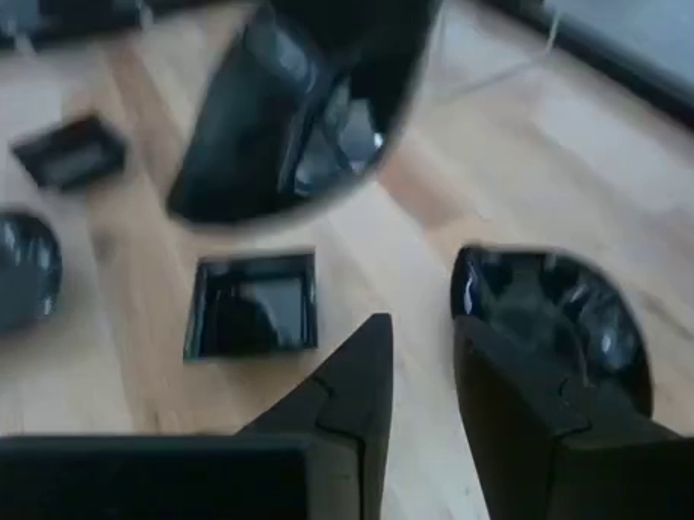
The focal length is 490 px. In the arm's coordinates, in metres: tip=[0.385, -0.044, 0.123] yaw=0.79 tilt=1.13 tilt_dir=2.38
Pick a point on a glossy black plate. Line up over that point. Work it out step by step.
Glossy black plate: pixel (253, 300)
Going straight down, the gripper lands at: (416, 510)
Error right in the picture: about -0.081 m
Error up in the picture: about 0.099 m
Picture right, in the arm's axes = (cos(yaw), sin(yaw)) = (cos(0.79), sin(0.79)) = (0.704, 0.710)
Picture up, in the arm's axes = (-sin(yaw), cos(yaw)) = (-0.710, 0.704)
Move = error right * picture right + error up * picture up = -0.081 * (0.704, 0.710) + 0.099 * (-0.710, 0.704) = (-0.127, 0.012) m
New position = tip + move = (0.385, -0.044) + (-0.127, 0.012) = (0.258, -0.032) m
Length of the move = sqrt((-0.127)^2 + 0.012^2) = 0.128 m
Lined up to begin with (within 0.02 m)? 0.128 >= 0.02, so no
